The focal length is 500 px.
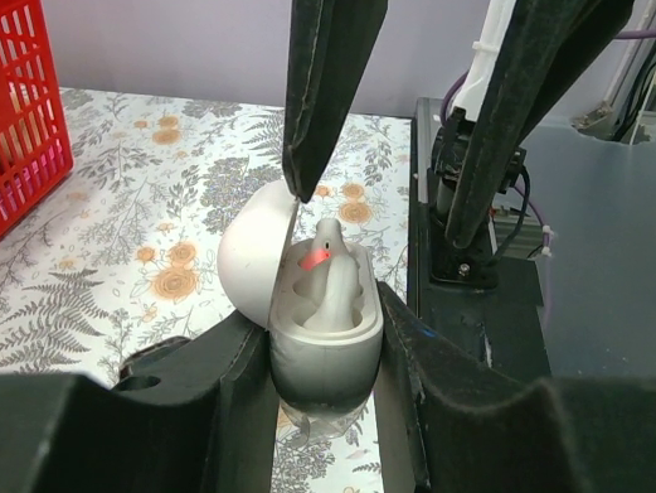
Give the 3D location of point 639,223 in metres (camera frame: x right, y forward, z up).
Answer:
(0.381, 0.595, 0.028)

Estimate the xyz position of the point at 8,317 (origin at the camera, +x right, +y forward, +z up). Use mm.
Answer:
(-304, 469, -67)

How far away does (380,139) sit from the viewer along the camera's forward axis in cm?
70.9

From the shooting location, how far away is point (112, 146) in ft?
2.221

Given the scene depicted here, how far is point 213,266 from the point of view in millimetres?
523

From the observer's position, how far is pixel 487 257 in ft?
1.733

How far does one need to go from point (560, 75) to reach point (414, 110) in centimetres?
70.7

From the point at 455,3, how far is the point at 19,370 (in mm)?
678

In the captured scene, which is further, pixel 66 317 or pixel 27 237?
pixel 27 237

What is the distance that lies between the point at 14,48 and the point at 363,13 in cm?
51.9

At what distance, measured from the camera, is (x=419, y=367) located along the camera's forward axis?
0.083 meters

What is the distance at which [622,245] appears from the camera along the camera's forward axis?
567mm

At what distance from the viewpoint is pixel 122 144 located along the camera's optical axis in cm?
68.0

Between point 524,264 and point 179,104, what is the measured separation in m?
0.556

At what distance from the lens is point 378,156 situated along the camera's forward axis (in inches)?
26.63

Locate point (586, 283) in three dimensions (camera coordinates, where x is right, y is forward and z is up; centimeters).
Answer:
(27.6, 52.4, -3.9)

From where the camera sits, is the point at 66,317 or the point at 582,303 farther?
the point at 582,303

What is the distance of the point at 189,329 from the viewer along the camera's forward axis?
466mm

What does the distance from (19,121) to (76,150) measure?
0.508 feet

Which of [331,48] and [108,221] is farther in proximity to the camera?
[108,221]

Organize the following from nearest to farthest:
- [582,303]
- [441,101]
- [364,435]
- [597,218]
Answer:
1. [364,435]
2. [582,303]
3. [597,218]
4. [441,101]

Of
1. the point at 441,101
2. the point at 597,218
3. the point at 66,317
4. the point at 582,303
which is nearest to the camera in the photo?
the point at 66,317

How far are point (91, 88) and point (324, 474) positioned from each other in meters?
0.754
